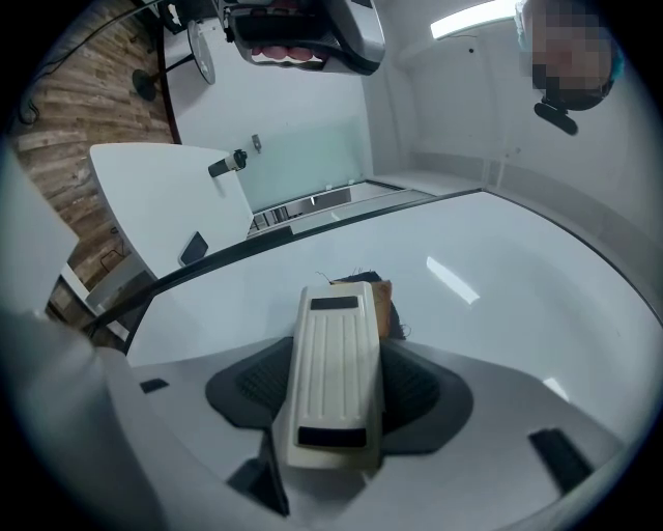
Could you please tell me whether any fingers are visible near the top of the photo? Yes, they are
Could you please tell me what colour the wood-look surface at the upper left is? Brown
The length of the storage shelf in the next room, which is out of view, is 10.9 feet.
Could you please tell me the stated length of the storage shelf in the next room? The storage shelf in the next room is 10.9 feet long.
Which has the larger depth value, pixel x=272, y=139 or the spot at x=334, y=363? pixel x=272, y=139
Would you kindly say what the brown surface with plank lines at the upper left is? The floor
